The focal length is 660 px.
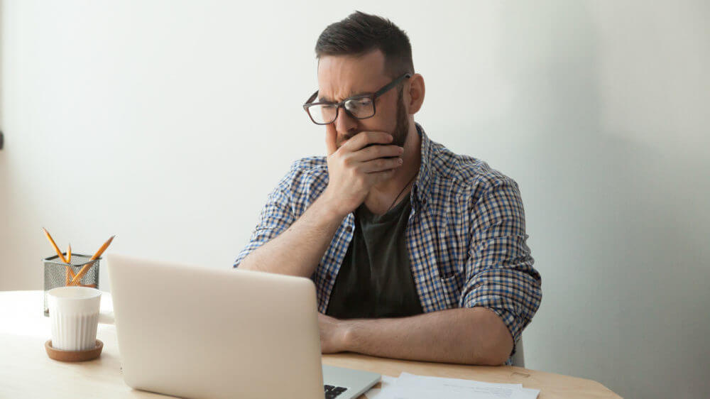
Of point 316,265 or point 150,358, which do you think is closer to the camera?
point 150,358

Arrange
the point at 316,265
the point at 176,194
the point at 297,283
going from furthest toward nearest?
1. the point at 176,194
2. the point at 316,265
3. the point at 297,283

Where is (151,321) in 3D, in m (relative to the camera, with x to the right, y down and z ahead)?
(-0.33, 0.20, 1.06)

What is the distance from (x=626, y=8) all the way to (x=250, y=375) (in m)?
1.45

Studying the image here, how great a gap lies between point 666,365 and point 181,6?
2.07 m

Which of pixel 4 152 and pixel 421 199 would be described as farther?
pixel 4 152

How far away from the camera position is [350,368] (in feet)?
4.19

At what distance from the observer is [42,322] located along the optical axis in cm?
150

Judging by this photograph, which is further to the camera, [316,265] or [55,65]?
[55,65]

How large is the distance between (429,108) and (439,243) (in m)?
0.60

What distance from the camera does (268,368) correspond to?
1.00 meters

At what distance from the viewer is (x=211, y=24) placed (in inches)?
97.1

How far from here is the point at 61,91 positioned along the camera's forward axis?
2.77 meters

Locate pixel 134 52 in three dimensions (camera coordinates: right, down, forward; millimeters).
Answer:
(-879, -588, 2617)

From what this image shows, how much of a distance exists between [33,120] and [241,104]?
1049 mm

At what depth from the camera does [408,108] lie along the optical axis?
5.86ft

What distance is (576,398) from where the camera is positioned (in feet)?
3.75

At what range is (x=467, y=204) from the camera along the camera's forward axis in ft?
5.41

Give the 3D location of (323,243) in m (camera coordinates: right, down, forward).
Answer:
(-0.08, 0.11, 1.65)

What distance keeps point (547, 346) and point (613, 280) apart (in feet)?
0.97

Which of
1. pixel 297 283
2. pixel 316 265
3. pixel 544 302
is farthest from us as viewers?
pixel 544 302

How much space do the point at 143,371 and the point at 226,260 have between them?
142cm

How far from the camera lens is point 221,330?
3.30 ft
